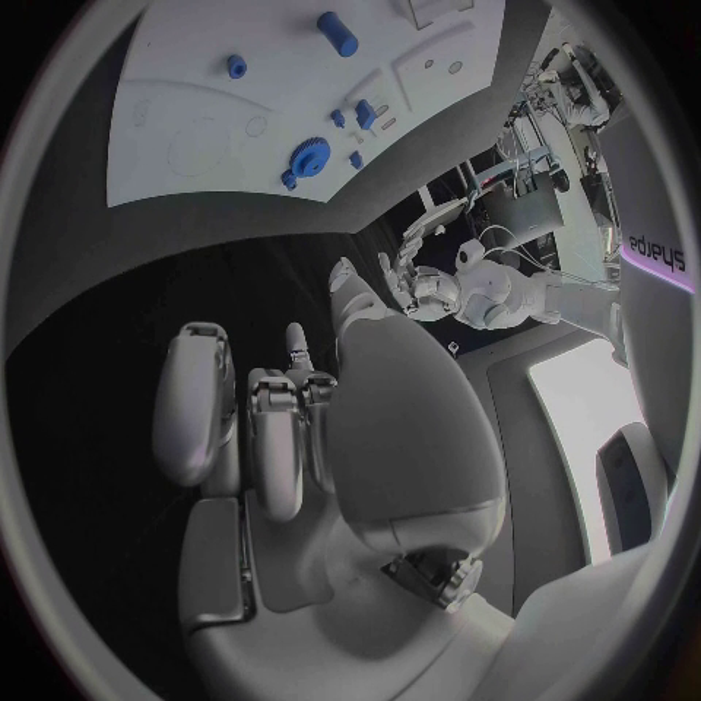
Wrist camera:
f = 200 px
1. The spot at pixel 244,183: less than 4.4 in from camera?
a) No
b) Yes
a
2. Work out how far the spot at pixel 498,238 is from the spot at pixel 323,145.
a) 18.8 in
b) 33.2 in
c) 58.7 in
c
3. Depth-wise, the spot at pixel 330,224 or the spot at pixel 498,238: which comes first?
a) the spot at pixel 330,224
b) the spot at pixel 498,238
a
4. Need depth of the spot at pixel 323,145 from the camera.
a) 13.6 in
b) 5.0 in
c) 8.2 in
c
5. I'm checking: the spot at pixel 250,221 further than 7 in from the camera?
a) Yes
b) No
a
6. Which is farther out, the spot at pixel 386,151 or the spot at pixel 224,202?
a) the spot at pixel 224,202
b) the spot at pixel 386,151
b
